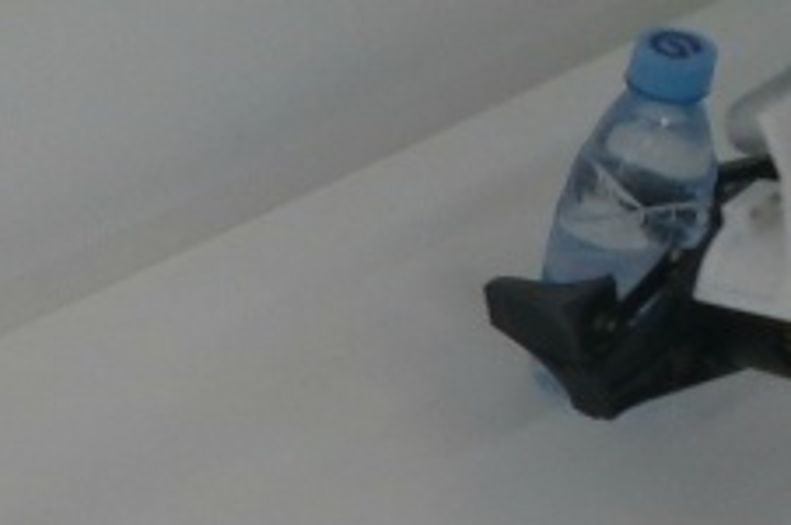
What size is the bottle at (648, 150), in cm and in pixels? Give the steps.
Physical size: about 9.9 cm
Endpoints: (616, 280), (678, 33)
Apparent size = sqrt((678 - 616)^2 + (280 - 33)^2) = 255 px
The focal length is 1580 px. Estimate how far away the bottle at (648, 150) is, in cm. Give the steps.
Depth = focal length * physical size / apparent size = 1580 * 9.9 / 255 = 61.3 cm
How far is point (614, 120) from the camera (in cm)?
62.1
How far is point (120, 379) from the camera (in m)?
0.682
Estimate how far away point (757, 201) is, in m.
0.570
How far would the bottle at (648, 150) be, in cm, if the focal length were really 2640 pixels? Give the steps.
Depth = focal length * physical size / apparent size = 2640 * 9.9 / 255 = 102.5 cm
